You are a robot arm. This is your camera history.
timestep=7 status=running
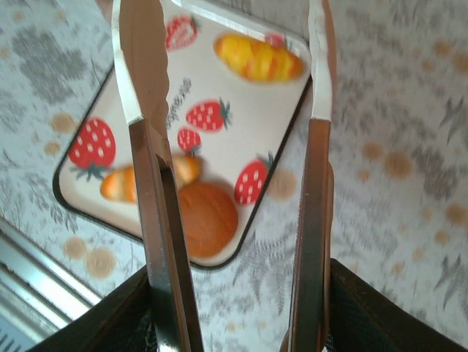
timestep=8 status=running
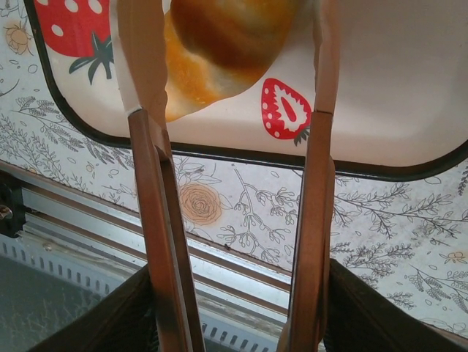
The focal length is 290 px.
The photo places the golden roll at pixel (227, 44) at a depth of 13.5 cm.
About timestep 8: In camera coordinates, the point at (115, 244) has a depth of 27.1 cm.
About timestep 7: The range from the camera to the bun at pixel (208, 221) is 33.6 cm.
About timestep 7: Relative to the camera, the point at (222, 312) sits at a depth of 37.4 cm.
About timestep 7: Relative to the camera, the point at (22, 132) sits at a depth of 39.8 cm.
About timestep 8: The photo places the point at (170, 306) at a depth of 7.6 cm.
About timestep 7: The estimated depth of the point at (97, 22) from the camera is 42.1 cm.
